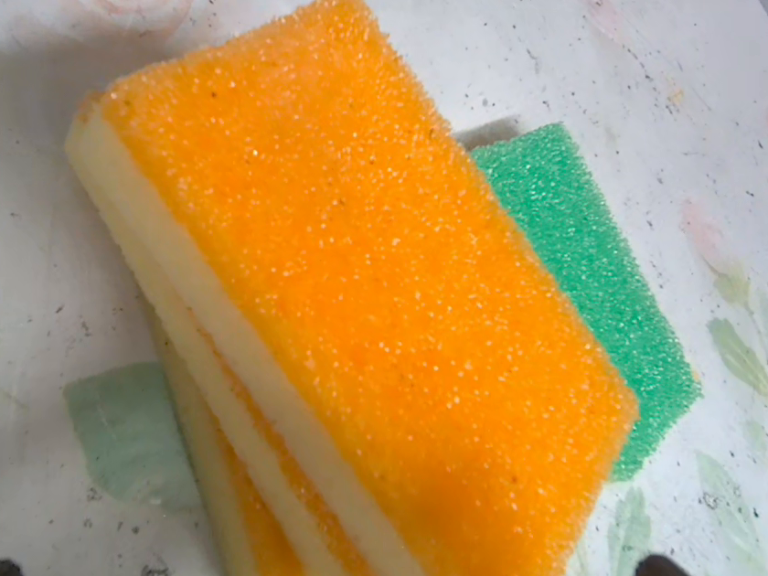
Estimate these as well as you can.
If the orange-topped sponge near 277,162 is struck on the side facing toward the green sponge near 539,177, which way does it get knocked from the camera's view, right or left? left
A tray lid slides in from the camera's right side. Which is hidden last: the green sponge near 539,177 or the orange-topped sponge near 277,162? the orange-topped sponge
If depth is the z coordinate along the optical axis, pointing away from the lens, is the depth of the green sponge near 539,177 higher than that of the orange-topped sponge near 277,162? yes
